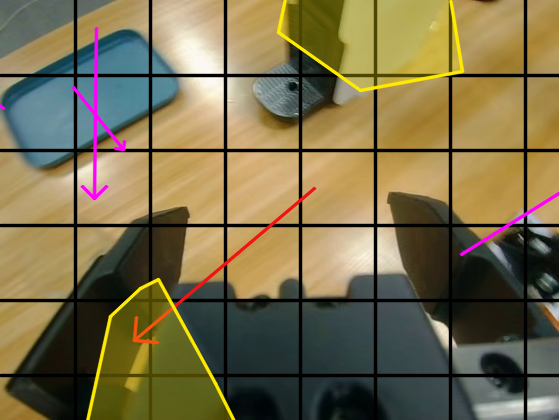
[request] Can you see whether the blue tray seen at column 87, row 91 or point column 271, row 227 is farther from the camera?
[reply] blue tray seen at column 87, row 91
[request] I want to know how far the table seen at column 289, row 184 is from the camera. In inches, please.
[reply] 13.8
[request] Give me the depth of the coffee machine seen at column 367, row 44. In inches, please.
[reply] 12.2
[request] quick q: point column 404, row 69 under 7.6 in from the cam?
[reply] No.
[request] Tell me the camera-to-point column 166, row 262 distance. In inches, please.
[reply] 3.9
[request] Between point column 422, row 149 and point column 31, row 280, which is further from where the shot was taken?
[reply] point column 422, row 149
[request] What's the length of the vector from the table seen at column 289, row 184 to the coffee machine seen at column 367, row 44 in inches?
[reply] 7.5
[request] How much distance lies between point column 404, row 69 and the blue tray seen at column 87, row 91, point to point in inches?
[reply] 19.4
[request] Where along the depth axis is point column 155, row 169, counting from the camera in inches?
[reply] 13.8
